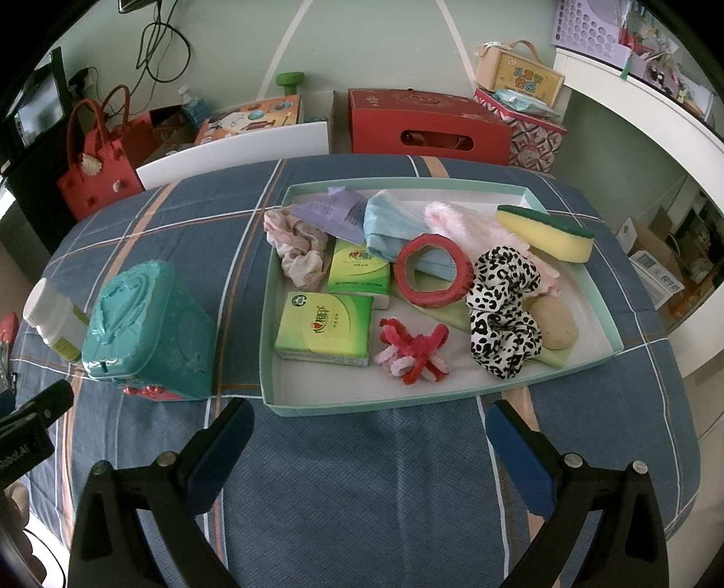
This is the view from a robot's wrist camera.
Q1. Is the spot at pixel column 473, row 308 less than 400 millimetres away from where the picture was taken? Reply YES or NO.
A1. YES.

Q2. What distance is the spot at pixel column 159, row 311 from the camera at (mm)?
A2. Maybe 129 millimetres.

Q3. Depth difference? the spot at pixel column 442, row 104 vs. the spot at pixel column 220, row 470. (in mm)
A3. Looks like 393 millimetres.

